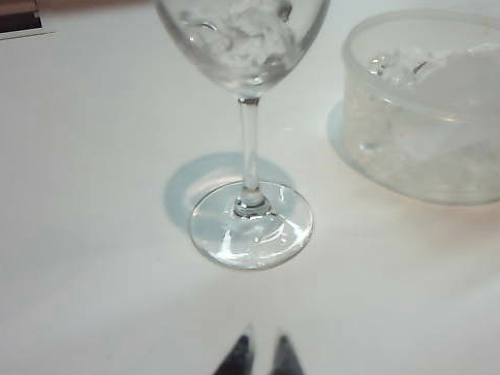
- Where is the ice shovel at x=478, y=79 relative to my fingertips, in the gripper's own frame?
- Right: 12.9 centimetres; down: 3.0 centimetres; forward: 26.3 centimetres.
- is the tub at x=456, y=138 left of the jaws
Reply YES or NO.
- NO.
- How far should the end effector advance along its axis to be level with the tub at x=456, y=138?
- 18.4 centimetres.
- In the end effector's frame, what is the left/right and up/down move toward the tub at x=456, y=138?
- Right: 9.3 centimetres; down: 4.0 centimetres.
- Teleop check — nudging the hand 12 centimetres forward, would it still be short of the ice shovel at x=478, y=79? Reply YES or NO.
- YES.
